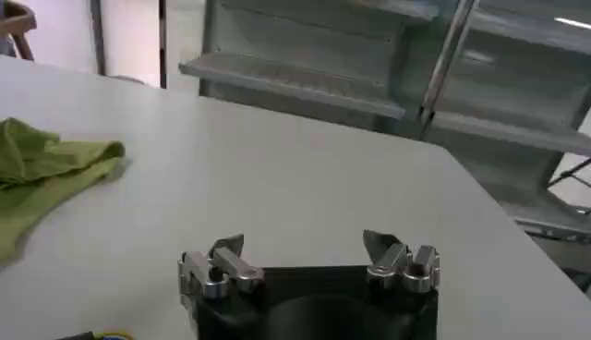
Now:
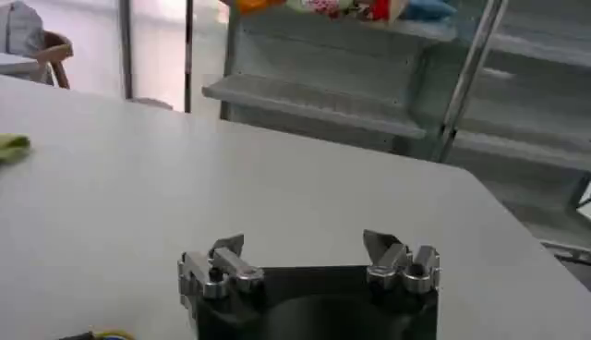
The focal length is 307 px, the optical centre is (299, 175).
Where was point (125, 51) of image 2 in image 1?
[95, 24]
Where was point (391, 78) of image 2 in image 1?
[373, 57]
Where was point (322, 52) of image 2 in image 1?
[304, 29]
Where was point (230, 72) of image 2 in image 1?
[208, 49]
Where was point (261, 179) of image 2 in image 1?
[237, 156]
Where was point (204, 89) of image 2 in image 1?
[181, 66]
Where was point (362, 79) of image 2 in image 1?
[344, 58]
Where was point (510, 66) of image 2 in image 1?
[489, 47]
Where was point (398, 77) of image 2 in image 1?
[380, 56]
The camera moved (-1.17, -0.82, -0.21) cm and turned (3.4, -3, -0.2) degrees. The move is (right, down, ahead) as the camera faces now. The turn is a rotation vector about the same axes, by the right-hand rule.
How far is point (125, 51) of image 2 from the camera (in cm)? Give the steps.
Same point in image 1: (95, 24)
Lens distortion: small
Corrected for the turn = (95, 24) rotated by (-3.4, 3, 0.2) degrees = (123, 50)
Disparity in x = 123 - 125 = -2 px, too small to triangulate
Depth ~ 177.9 cm
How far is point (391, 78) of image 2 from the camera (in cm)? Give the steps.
Same point in image 1: (373, 57)
Lens distortion: small
Corrected for the turn = (373, 57) rotated by (-3.4, 3, 0.2) degrees = (389, 76)
Disparity in x = 389 - 391 = -2 px, too small to triangulate
Depth ~ 145.6 cm
